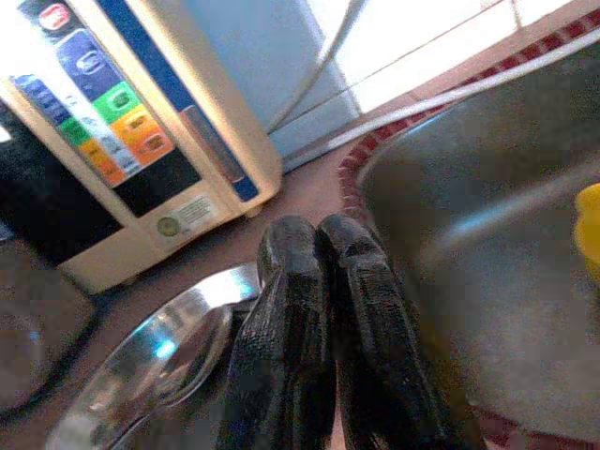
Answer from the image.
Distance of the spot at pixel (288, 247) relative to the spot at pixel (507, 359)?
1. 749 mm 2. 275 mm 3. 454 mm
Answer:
2.
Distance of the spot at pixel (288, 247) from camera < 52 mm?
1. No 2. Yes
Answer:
1.
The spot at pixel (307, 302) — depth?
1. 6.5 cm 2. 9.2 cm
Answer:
1.
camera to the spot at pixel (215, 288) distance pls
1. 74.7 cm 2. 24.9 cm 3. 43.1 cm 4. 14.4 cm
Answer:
2.
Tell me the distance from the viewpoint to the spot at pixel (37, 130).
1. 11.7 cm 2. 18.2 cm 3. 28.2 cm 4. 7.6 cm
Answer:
3.
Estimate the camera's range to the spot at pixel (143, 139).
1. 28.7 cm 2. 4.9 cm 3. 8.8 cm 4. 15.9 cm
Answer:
1.
